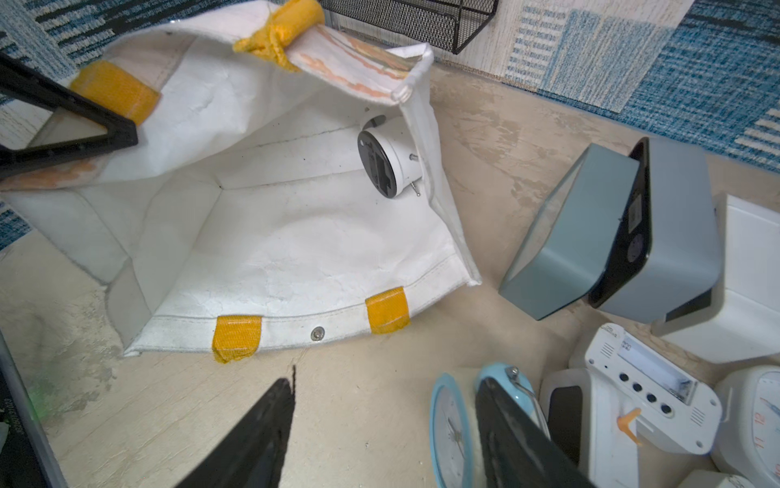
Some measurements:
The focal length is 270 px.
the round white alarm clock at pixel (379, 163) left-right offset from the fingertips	Left 10 mm.
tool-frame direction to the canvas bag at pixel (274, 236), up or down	Down.
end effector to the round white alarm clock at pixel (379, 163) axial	255 mm.
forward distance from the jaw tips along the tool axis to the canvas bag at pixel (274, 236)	230 mm.
